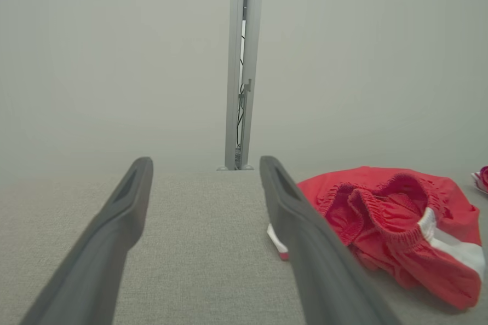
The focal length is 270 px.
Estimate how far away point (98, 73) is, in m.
0.69
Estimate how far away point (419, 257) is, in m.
0.21
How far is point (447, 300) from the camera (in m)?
0.22
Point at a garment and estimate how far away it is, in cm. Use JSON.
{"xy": [400, 227], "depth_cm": 22.8}
